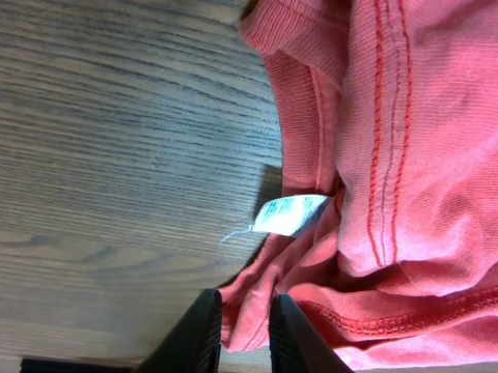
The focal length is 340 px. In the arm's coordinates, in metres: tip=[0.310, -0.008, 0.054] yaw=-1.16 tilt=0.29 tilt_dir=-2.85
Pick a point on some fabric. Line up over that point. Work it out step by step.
Fabric: at (425, 86)
Going straight down, the gripper lands at: (252, 166)
Offset right in the picture ≈ 0.047 m
Offset up in the picture ≈ 0.048 m
Picture right, in the arm's axes = (cos(yaw), sin(yaw)) = (cos(-1.16), sin(-1.16)) = (0.399, -0.917)
Picture up, in the arm's axes = (-sin(yaw), cos(yaw)) = (0.917, 0.399)
Move = offset right × picture right + offset up × picture up = 0.047 × (0.399, -0.917) + 0.048 × (0.917, 0.399) = (0.063, -0.024) m
New position = tip + move = (0.310, -0.008) + (0.063, -0.024) = (0.373, -0.032) m
Length of the move = √(0.063² + (-0.024)²) = 0.067 m
Lined up before the move (within 0.02 m)? 0.067 ≥ 0.02, so no
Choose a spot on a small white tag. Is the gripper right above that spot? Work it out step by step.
Small white tag: at (289, 212)
Going straight down, the gripper lands at: (252, 166)
Offset right in the picture ≈ 0.017 m
Offset up in the picture ≈ -0.023 m
Picture right, in the arm's axes = (cos(yaw), sin(yaw)) = (cos(-1.16), sin(-1.16)) = (0.399, -0.917)
Picture up, in the arm's axes = (-sin(yaw), cos(yaw)) = (0.917, 0.399)
Move = offset right × picture right + offset up × picture up = 0.017 × (0.399, -0.917) + (-0.023) × (0.917, 0.399) = (-0.014, -0.025) m
New position = tip + move = (0.310, -0.008) + (-0.014, -0.025) = (0.296, -0.033) m
Length of the move = √((-0.014)² + (-0.025)²) = 0.029 m
Lined up (within 0.02 m)? 0.029 ≥ 0.02, so no
